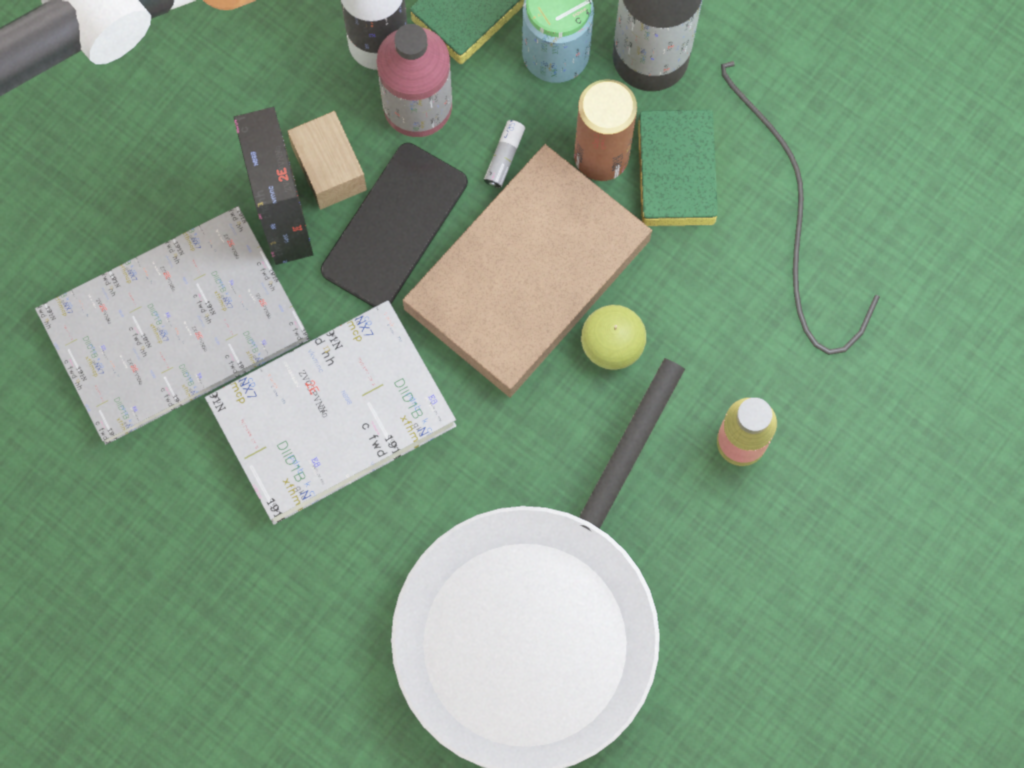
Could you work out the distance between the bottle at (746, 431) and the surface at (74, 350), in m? ~0.63 m.
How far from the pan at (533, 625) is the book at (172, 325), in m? ~0.44 m.
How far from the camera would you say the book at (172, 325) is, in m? ~1.99 m.
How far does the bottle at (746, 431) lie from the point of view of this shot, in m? ~1.88 m.
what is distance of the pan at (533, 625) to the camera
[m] ~1.93 m.
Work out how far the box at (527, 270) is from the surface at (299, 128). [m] ~0.26 m.
